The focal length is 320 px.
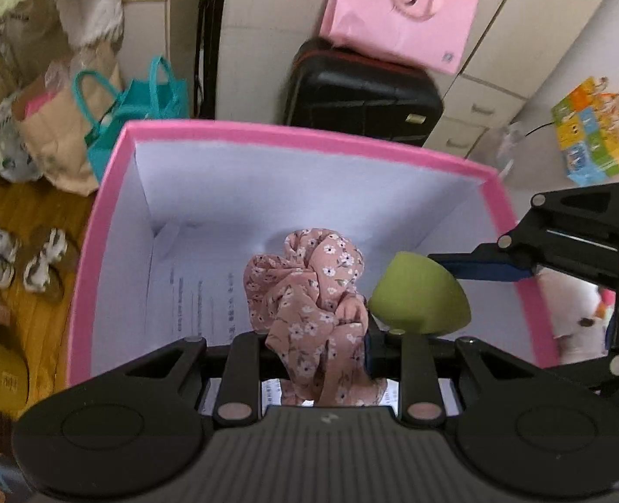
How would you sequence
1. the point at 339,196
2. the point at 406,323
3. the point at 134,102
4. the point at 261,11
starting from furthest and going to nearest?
the point at 134,102, the point at 261,11, the point at 339,196, the point at 406,323

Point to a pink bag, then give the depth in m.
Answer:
[402, 13], 0.523 m

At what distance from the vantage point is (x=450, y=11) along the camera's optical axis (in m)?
0.52

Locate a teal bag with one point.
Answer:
(136,103)

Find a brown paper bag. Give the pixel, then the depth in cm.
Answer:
[59, 130], 54.2 cm

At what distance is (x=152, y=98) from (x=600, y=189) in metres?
0.71

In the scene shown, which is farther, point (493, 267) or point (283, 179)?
point (283, 179)

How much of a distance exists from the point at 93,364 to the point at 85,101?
772 millimetres

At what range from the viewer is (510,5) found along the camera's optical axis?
552 mm

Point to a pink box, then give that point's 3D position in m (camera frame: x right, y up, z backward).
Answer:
(306,141), at (-0.002, 0.050, -0.142)

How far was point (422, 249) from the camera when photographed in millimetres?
238

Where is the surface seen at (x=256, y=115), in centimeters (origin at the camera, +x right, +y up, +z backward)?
(-16.3, 40.8, -91.1)

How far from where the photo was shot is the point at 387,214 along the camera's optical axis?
0.658 ft

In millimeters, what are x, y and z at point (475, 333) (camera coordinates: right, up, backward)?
(104, -52, -181)

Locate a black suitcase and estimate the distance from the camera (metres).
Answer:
[362, 90], 0.615 metres

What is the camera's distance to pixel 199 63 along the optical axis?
782mm

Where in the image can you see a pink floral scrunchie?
[311, 295]

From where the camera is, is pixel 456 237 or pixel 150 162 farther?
pixel 456 237

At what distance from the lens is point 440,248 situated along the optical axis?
218 mm

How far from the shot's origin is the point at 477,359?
78 millimetres

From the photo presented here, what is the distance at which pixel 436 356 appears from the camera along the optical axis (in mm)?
93

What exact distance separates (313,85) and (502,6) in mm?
599

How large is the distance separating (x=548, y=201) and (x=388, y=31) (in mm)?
611
